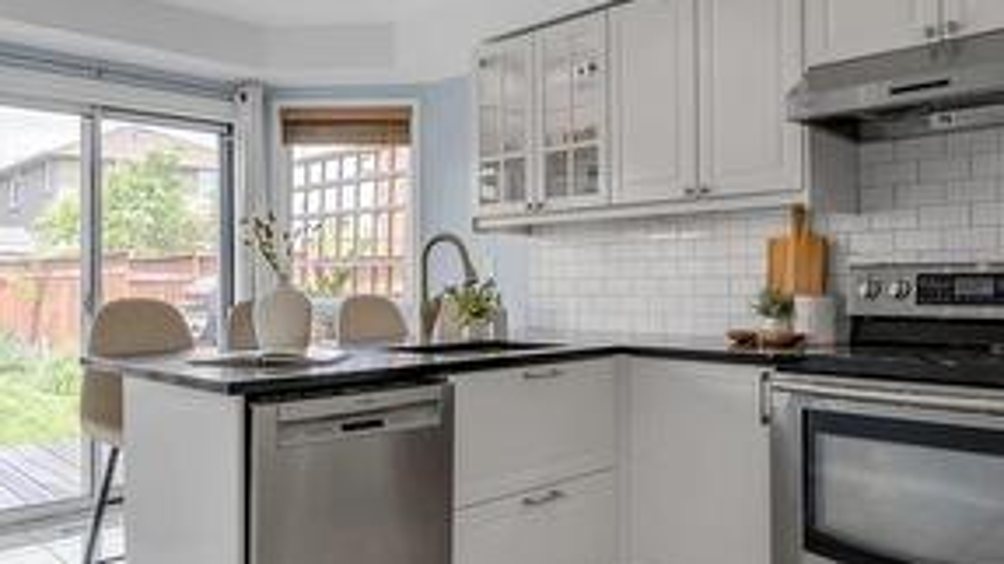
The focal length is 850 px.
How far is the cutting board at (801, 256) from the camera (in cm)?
298.3
